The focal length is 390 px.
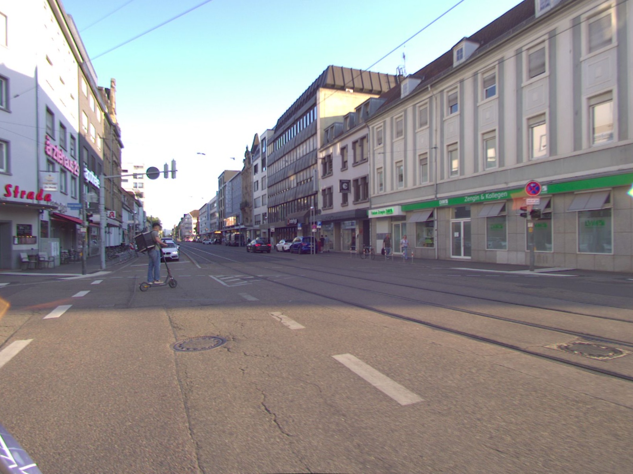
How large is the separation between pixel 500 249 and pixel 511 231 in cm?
115

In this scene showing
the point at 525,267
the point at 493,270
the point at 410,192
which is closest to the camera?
the point at 493,270

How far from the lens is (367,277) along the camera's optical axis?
1371cm

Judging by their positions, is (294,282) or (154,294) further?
(294,282)

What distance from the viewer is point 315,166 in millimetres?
45811

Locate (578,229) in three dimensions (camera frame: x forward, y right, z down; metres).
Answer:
(16.95, 11.10, -0.29)

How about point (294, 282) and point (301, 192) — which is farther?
point (301, 192)

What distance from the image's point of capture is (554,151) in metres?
17.9

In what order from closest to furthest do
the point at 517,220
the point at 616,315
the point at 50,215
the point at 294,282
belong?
1. the point at 616,315
2. the point at 294,282
3. the point at 517,220
4. the point at 50,215

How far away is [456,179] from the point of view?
23.9 metres

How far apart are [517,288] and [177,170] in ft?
63.7

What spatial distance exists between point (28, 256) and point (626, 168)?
91.3 ft

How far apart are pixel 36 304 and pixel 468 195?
2045 cm

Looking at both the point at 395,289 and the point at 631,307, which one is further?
the point at 395,289

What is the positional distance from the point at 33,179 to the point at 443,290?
22.0 m

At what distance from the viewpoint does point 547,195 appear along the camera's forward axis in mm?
18121

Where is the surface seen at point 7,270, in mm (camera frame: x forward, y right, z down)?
(18903, -15026, 1587)

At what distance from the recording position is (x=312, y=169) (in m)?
46.5

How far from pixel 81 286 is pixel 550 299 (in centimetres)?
1274

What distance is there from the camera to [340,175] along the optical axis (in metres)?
39.3

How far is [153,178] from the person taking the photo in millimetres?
22526

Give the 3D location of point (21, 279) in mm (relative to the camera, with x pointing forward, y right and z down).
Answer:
(15184, -11483, 1634)

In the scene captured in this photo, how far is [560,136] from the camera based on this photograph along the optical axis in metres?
17.6
